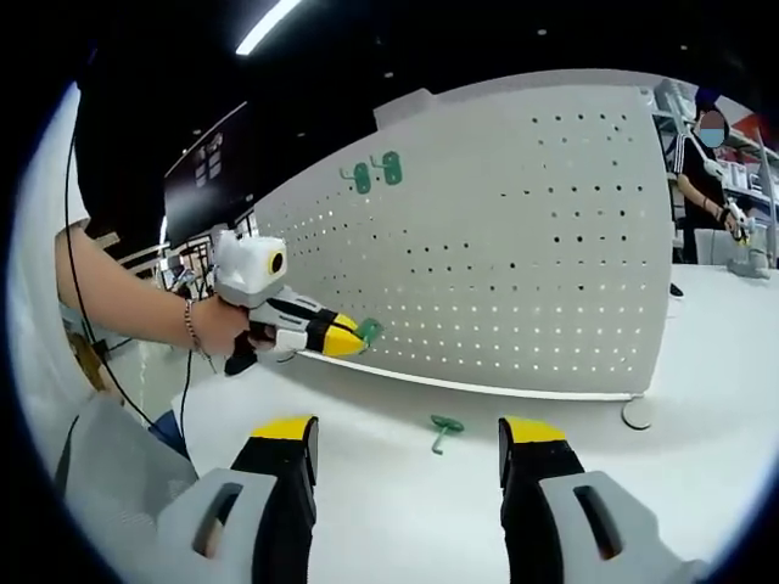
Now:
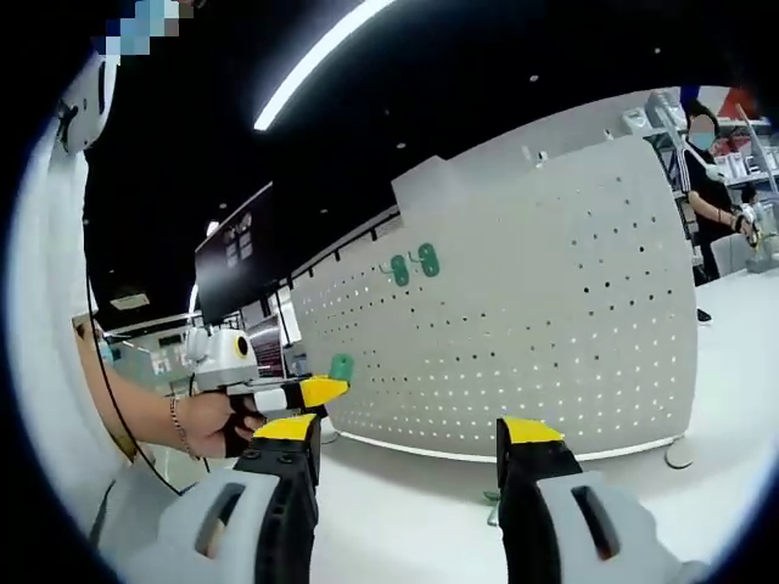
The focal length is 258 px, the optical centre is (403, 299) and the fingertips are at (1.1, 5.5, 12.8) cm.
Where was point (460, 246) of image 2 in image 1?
[428, 164]
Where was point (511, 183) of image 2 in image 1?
[492, 107]
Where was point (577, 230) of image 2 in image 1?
[554, 173]
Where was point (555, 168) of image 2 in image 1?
[539, 101]
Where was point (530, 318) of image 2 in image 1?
[492, 256]
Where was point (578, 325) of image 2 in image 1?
[544, 272]
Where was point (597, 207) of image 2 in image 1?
[579, 158]
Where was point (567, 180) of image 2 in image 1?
[552, 121]
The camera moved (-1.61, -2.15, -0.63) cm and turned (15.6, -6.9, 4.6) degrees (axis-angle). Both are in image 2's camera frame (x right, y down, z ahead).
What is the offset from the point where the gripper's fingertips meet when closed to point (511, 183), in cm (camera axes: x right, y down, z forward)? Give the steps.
Same point in image 1: (492, 107)
Lens distortion: too large to triangulate
Estimated depth ≈ 25.4 cm
Right of the camera ≈ 12.3 cm
Down from the camera ≈ -13.2 cm
Offset = (right, down, depth) - fingertips = (12.3, -13.2, 25.4) - (1.1, 5.5, 12.8) = (11.2, -18.7, 12.6) cm
Between the fingers? no
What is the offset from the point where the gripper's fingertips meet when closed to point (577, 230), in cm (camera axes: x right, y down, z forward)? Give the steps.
Same point in image 1: (554, 173)
Lens distortion: too large to triangulate
Estimated depth ≈ 22.1 cm
Right of the camera ≈ 18.4 cm
Down from the camera ≈ -7.3 cm
Offset = (right, down, depth) - fingertips = (18.4, -7.3, 22.1) - (1.1, 5.5, 12.8) = (17.3, -12.8, 9.3) cm
Between the fingers? no
